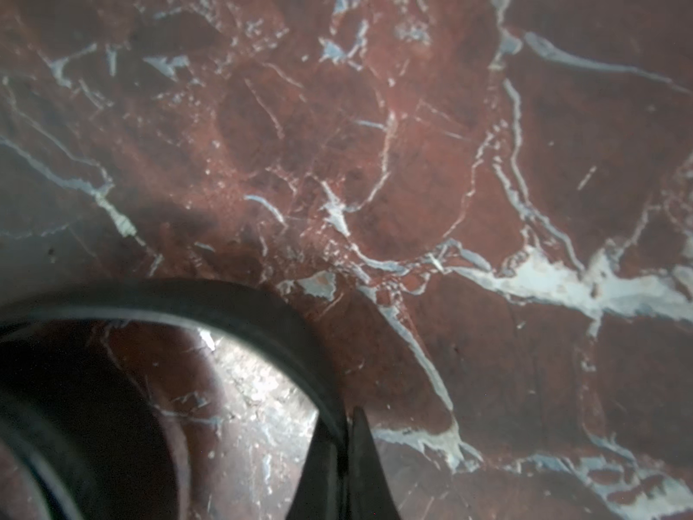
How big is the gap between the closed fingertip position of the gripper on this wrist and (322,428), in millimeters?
14

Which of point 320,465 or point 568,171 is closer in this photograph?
point 320,465

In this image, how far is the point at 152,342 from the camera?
0.115 meters

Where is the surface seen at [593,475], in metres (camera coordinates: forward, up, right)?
(0.107, -0.071, 0.088)

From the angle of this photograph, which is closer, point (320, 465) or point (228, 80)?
point (320, 465)

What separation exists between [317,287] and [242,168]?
49 mm

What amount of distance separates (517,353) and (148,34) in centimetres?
17.0

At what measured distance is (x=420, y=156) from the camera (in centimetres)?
10.0

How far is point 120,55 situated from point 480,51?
127 millimetres

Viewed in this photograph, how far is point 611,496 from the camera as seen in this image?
0.108 metres

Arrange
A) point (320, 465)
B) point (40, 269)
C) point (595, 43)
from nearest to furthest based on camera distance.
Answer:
point (320, 465), point (595, 43), point (40, 269)

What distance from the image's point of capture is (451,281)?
104 mm

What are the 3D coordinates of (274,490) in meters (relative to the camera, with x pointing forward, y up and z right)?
(0.117, -0.086, -0.029)

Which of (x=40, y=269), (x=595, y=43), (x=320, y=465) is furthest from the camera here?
(x=40, y=269)

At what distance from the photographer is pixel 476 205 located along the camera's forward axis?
101 mm

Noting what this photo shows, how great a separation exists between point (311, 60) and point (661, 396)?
0.160 m

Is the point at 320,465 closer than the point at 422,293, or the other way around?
the point at 320,465

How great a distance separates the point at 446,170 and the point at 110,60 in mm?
128

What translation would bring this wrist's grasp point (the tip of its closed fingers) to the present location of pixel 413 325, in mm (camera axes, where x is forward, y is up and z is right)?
(11, 27, 26)

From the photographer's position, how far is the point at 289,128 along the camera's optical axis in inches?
4.03

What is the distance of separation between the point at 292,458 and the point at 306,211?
0.090 m

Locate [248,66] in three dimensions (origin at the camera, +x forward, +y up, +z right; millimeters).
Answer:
(101, 64, -35)

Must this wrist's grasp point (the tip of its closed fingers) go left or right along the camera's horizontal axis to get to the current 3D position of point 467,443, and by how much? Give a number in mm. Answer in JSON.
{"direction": "right", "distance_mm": 46}

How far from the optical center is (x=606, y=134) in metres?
0.095

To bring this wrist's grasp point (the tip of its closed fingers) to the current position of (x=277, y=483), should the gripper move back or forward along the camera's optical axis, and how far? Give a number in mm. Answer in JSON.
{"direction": "forward", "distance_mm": 21}

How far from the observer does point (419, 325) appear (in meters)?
0.106

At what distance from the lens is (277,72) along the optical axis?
101 millimetres
